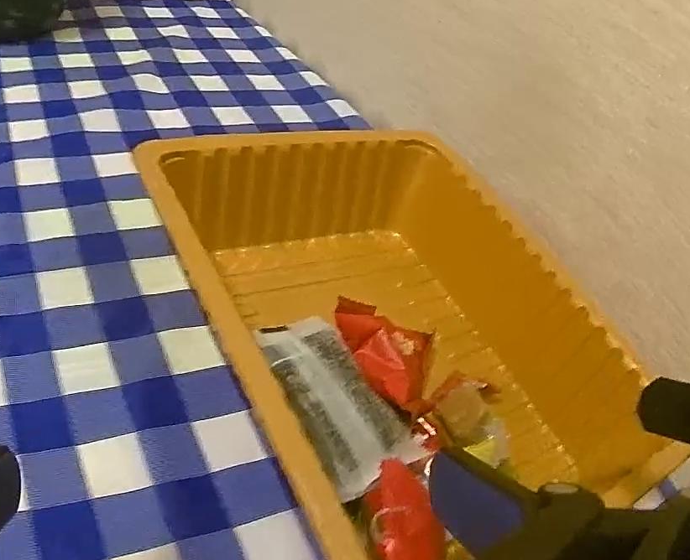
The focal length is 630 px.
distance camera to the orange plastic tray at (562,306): 34 cm.
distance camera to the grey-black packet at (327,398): 25 cm.
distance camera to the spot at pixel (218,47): 58 cm.
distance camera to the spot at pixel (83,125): 43 cm.
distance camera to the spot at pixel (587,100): 37 cm.
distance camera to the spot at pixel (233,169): 35 cm.
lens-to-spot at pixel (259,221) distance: 37 cm.
